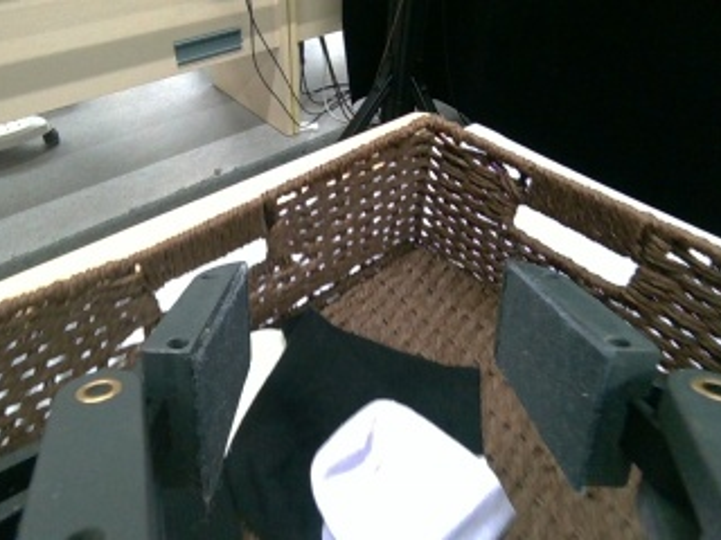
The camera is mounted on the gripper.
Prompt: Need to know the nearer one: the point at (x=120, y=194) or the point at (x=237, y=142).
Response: The point at (x=120, y=194)

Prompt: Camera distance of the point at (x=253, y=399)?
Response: 0.9 feet

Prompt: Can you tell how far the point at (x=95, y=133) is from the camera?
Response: 5.8 feet

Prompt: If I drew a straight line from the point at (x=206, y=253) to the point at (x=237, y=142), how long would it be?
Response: 5.2 feet

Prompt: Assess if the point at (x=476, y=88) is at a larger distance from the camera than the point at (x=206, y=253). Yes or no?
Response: Yes

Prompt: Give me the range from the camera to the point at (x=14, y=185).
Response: 5.0 feet

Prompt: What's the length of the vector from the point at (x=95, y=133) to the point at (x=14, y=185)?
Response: 1.2 feet

